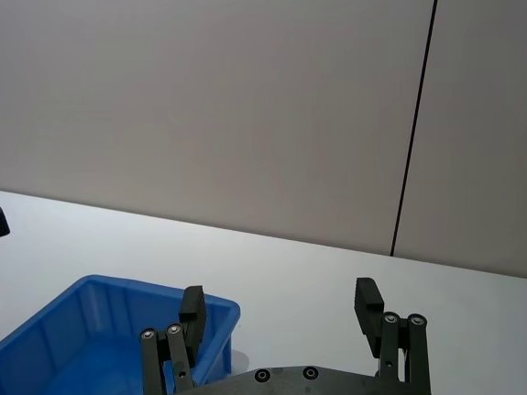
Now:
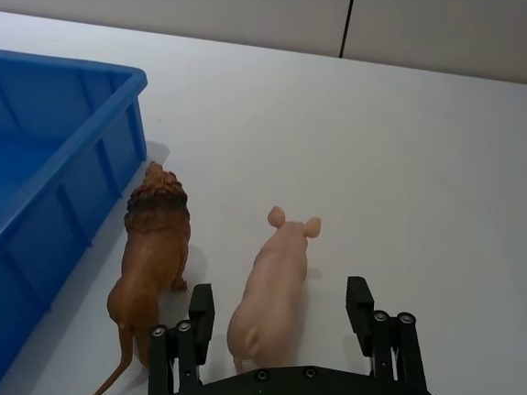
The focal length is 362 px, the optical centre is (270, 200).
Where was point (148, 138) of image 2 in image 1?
[232, 346]
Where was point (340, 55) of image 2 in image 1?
[391, 253]
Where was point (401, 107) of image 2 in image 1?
[453, 313]
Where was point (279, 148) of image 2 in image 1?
[344, 361]
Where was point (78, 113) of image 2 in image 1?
hidden
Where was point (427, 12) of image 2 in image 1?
[467, 223]
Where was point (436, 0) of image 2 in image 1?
[473, 215]
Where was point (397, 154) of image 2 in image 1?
[454, 370]
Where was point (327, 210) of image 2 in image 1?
out of view
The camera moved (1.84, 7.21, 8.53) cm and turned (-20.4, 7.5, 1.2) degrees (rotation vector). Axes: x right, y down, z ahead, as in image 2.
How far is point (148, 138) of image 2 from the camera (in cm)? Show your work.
In image 1: (232, 346)
Lens distortion: small
Corrected for the turn = (232, 346) rotated by (20.4, -7.5, -1.2) degrees = (189, 212)
Shift in y = 212 - 138 = 74 px
Pixels from centre = 212 - 200 = 12 px
Depth = (focal length × move down - pixels from centre × move ahead) / shift = (362 × 7.21 - 12 × 8.53) / 74 = (2610.02 - 102.36) / 74 = 2507.66 / 74 = 33.9 cm
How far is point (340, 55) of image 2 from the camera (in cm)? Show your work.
In image 1: (391, 253)
Lens distortion: small
Corrected for the turn = (391, 253) rotated by (20.4, -7.5, -1.2) degrees = (341, 121)
Shift in y = 121 - 55 = 66 px
Pixels from centre = 121 - 200 = -79 px
Depth = (focal length × move down - pixels from centre × move ahead) / shift = (362 × 7.21 - (-79) × 8.53) / 66 = (2610.02 - (-673.87)) / 66 = 3283.89 / 66 = 49.8 cm
